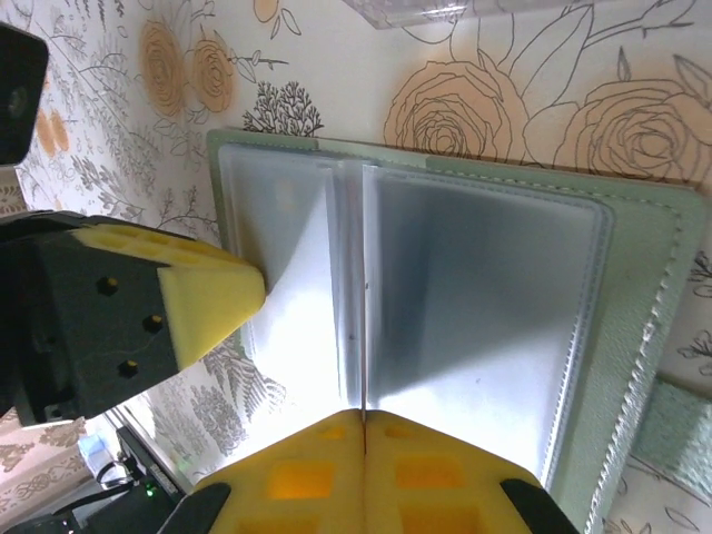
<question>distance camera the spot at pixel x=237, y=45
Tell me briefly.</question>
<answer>Approximately 15 centimeters.</answer>
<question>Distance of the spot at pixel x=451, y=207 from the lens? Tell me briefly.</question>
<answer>It's 11 centimeters away.</answer>
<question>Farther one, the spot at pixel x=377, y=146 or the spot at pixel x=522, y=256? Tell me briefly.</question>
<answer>The spot at pixel x=377, y=146, it's more distant.</answer>
